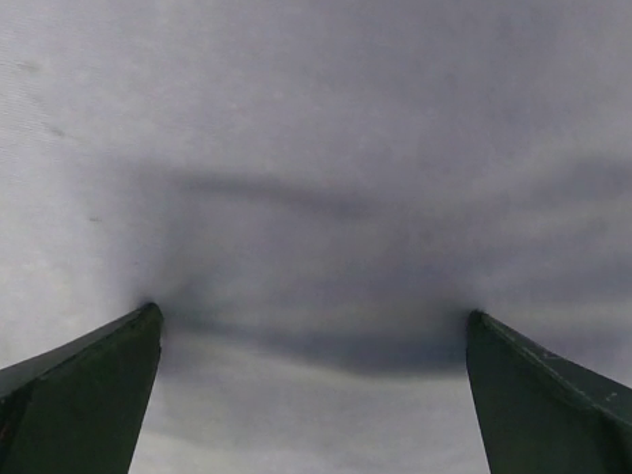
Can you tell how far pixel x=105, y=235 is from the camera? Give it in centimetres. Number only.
14.2
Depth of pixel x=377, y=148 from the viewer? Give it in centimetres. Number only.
12.8
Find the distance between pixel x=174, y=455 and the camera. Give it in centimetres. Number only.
17.9
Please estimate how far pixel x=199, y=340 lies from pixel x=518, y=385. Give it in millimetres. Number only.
91
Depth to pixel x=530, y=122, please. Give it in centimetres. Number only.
12.3
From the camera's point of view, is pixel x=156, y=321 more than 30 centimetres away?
no
